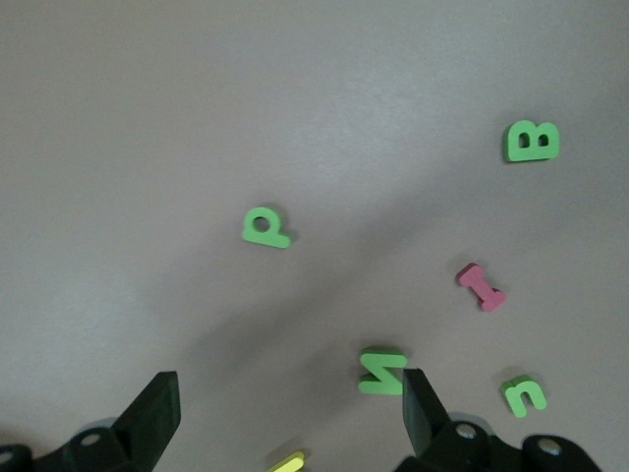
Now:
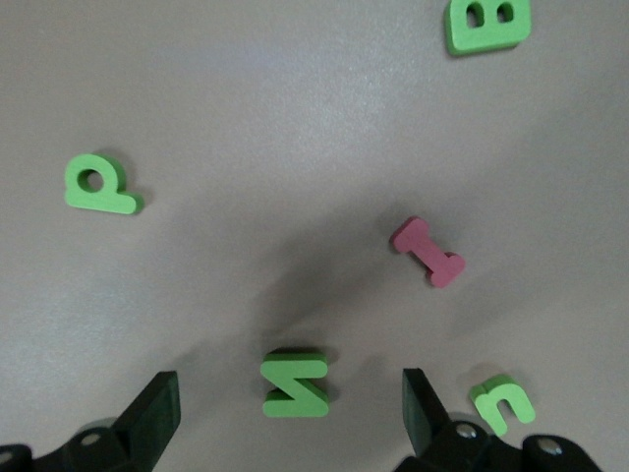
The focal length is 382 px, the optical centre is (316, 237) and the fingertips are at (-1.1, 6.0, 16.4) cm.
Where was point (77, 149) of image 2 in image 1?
[253, 204]
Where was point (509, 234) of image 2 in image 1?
[537, 279]
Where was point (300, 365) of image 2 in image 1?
[387, 357]
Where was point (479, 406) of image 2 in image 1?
[507, 395]
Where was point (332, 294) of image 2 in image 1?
[411, 311]
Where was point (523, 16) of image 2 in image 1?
[554, 143]
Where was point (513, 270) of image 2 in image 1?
[539, 304]
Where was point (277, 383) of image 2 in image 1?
[371, 369]
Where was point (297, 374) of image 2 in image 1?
[385, 364]
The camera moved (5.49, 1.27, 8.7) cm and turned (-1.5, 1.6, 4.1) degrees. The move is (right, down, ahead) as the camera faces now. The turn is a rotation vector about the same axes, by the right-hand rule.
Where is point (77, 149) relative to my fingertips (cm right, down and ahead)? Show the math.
Same point in image 1: (253, 204)
Lens distortion: small
Corrected for the turn = (253, 204) rotated by (1.5, -1.6, -4.1) degrees = (239, 199)
Shift in x = 239 - 77 = 162 px
Pixels from centre = 239 - 316 = -77 px
Depth = (focal length · move right - pixels from centre · move ahead) / shift = (382 · 5.49 - (-77) · 8.7) / 162 = (2097.18 - (-669.9)) / 162 = 2767.08 / 162 = 17.1 cm
Right of the camera ≈ -10.9 cm
Down from the camera ≈ -4.0 cm
From the fingertips = (right, down, depth) - fingertips = (-10.9, -4.0, 17.1) - (-1.1, 6.0, 16.4) = (-9.8, -10.0, 0.7) cm
Is that point where the fingertips would close? no
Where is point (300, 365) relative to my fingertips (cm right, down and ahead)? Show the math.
Same point in image 1: (387, 357)
Lens distortion: small
Corrected for the turn = (387, 357) rotated by (1.5, -1.6, -4.1) degrees = (383, 341)
Shift in x = 383 - 300 = 83 px
Pixels from centre = 383 - 316 = 67 px
Depth = (focal length · move right - pixels from centre · move ahead) / shift = (382 · 5.49 - 67 · 8.7) / 83 = (2097.18 - 582.9) / 83 = 1514.28 / 83 = 18.2 cm
Right of the camera = (x - centre x) · depth / focal length = (300 - 316) · 18.2 / 382 = -0.8 cm
Down from the camera = (y - centre y) · depth / focal length = (365 - 237) · 18.2 / 382 = 6.1 cm
From the fingertips = (right, down, depth) - fingertips = (-0.8, 6.1, 18.2) - (-1.1, 6.0, 16.4) = (0.3, 0.1, 1.8) cm
Is that point where the fingertips would close? no
